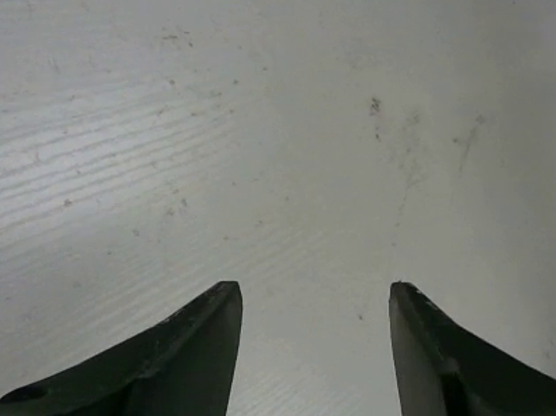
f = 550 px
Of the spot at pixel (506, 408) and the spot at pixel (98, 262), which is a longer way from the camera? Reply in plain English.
Looks like the spot at pixel (98, 262).
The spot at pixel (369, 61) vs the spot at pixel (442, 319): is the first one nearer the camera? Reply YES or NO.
NO
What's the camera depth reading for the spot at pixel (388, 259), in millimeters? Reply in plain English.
It's roughly 279 millimeters from the lens.
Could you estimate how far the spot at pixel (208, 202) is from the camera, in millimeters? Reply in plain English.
Its depth is about 229 millimeters.
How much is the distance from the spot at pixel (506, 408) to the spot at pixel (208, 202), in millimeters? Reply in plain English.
approx 179 millimeters
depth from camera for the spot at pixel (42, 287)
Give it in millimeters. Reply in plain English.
Around 188 millimeters.
